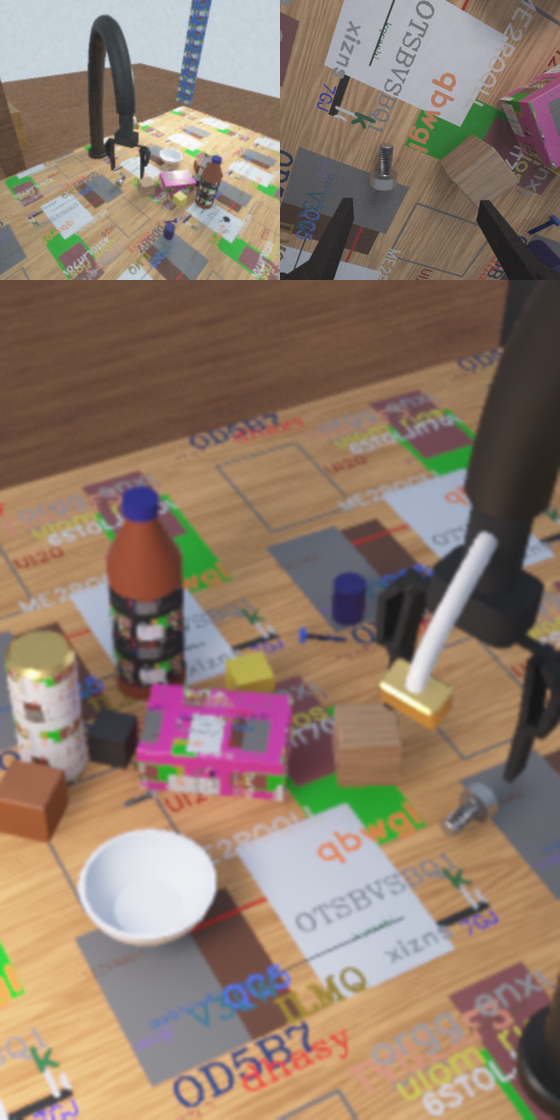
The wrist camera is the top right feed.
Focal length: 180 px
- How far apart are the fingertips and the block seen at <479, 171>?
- 7.0 cm.
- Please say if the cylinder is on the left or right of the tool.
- Right.
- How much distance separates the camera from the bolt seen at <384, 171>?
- 19.4 cm.
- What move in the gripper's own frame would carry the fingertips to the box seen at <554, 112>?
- 12.6 cm right, then 7.6 cm up, then 3.4 cm forward.
